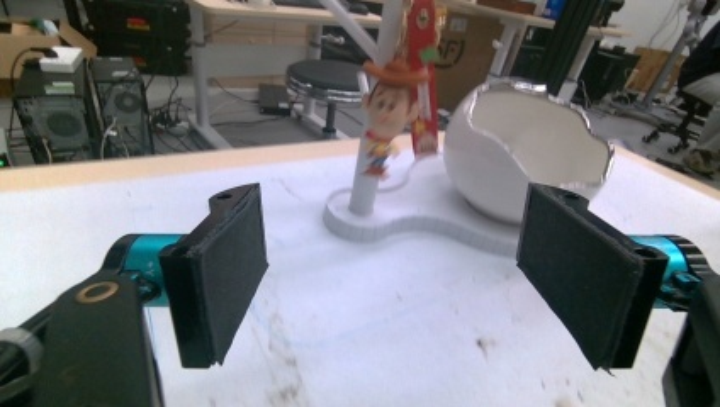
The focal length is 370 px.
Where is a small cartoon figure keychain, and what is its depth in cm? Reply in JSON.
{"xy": [388, 104], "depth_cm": 23.1}
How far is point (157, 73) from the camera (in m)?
2.31
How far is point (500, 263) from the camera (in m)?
0.29
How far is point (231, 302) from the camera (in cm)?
8.0
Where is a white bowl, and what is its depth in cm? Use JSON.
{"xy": [520, 139], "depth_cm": 36.2}
